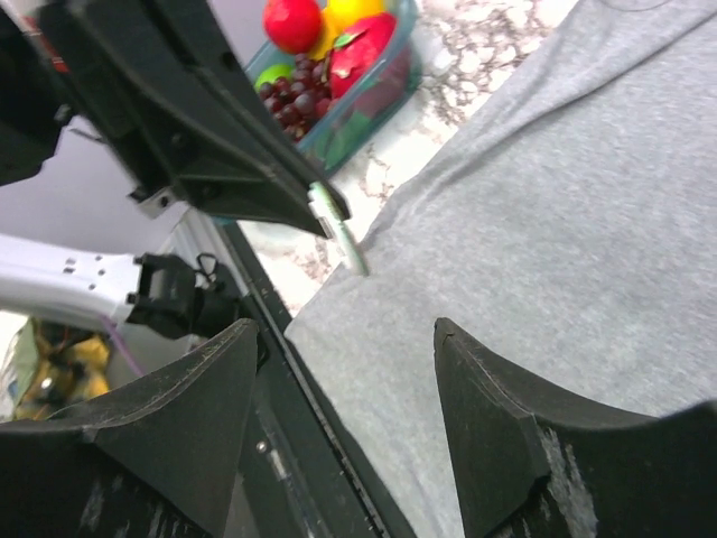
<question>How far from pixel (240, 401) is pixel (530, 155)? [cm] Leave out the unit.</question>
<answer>37.6</answer>
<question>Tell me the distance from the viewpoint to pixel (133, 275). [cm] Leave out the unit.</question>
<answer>48.3</answer>
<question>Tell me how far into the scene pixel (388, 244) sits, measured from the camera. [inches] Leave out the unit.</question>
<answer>19.0</answer>
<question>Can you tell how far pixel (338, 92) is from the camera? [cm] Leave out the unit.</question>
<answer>51.5</answer>
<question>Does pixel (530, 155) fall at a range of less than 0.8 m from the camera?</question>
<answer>yes</answer>
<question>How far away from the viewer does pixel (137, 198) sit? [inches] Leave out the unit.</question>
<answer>8.5</answer>
